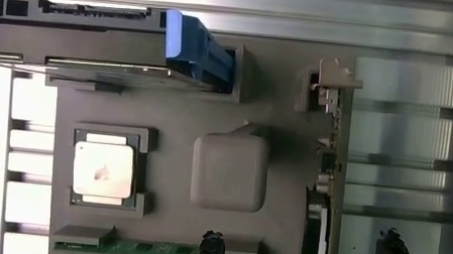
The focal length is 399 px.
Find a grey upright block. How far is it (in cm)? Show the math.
Pixel: (228, 171)
Opposite edges: (226, 210), (232, 131)
Size in pixels = √((232 - 226)² + (210 - 131)²) = 79 px
Real size ≈ 3.1 cm
Depth = focal length × real size / size in pixels = 399 × 3.1 / 79 = 15.7 cm
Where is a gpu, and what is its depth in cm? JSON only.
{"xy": [315, 223], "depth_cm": 22.0}
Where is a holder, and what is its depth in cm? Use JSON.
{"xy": [264, 111], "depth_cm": 29.3}
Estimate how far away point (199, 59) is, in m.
0.149
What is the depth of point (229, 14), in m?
0.296
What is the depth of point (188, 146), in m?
0.293
